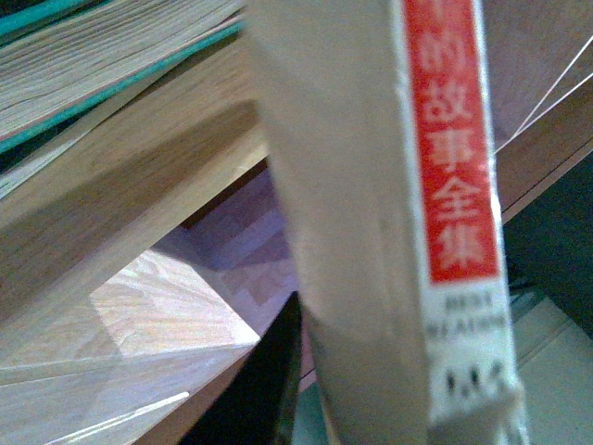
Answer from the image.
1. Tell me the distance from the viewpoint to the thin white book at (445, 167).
6.9 centimeters
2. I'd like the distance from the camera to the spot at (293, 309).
8.9 centimeters
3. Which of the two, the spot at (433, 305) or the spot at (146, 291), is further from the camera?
the spot at (146, 291)
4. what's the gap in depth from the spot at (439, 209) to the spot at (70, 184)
10.2 centimeters
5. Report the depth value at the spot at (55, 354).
23.9 centimeters
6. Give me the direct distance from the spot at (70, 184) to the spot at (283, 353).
14.9 centimeters
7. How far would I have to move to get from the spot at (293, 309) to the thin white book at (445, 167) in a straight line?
4.6 centimeters
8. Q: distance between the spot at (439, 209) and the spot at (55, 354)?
26.5 centimeters
